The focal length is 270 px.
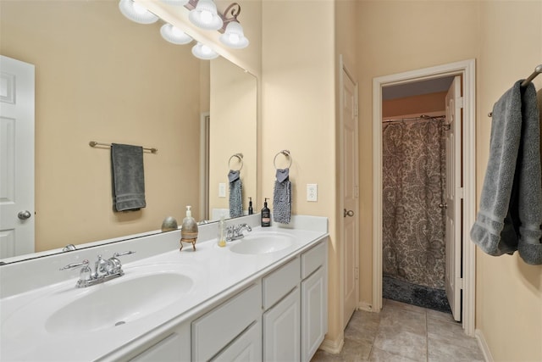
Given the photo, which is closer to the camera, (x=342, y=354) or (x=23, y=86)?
(x=23, y=86)

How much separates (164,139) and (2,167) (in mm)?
618

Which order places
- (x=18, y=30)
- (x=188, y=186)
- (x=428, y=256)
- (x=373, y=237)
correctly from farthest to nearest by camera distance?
(x=428, y=256), (x=373, y=237), (x=188, y=186), (x=18, y=30)

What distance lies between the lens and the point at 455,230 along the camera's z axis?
2.22m

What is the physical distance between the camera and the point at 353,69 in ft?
7.61

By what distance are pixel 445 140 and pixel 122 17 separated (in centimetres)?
299

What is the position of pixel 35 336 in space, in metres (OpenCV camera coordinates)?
(-0.54, 0.36, 0.61)

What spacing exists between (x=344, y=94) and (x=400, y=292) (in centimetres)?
213

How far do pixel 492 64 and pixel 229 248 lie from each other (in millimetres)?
2010

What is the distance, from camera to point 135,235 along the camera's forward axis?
3.92 feet

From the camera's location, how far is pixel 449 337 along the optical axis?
6.49ft

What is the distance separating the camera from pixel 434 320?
2.22 meters

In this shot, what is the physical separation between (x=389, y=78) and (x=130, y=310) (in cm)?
247

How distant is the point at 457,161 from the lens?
2.17m

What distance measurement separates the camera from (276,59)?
206cm

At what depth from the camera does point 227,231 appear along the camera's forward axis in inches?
63.0

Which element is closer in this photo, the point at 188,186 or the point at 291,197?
the point at 188,186

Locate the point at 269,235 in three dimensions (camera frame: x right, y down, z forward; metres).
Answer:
(-0.01, 0.36, 1.77)

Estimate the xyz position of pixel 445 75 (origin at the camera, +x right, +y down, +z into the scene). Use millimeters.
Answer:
(1421, -854, 2154)

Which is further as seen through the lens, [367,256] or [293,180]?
[367,256]

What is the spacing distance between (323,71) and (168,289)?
1.62m

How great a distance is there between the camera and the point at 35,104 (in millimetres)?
906

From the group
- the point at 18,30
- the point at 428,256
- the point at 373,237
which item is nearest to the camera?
the point at 18,30
